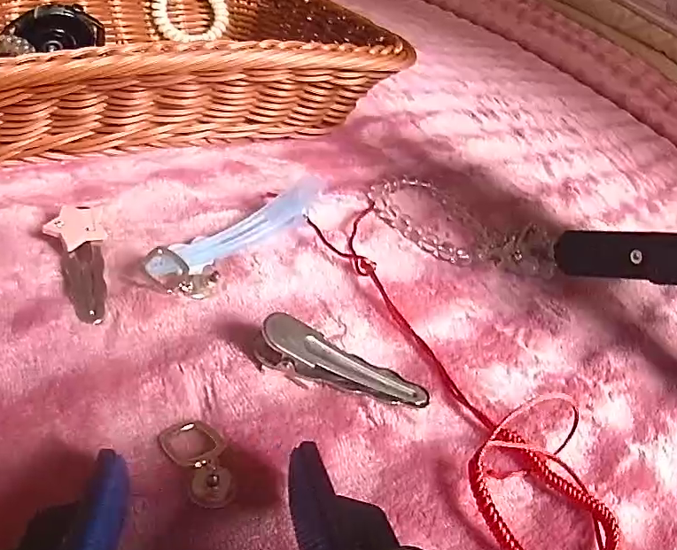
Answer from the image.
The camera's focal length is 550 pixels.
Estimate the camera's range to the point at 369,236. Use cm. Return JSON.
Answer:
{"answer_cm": 22.5}
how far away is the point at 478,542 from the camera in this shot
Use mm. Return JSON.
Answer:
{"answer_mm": 129}
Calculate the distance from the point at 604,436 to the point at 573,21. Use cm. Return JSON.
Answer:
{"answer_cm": 87.6}
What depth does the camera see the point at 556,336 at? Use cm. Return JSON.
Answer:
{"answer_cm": 20.8}
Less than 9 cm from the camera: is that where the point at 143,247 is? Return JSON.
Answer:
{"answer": false}
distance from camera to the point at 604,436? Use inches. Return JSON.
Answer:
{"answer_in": 6.8}
